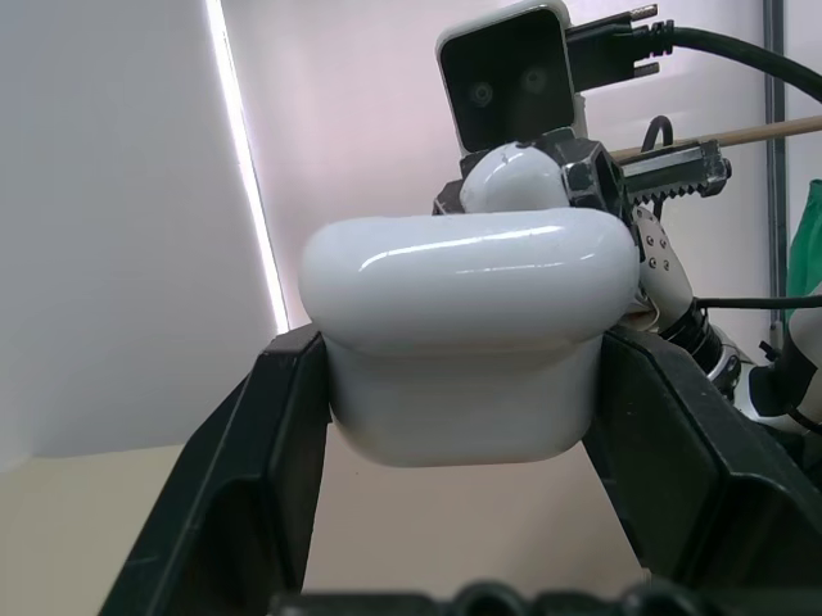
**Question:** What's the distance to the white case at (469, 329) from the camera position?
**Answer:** 76 mm

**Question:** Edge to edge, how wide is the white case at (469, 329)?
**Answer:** 45 mm

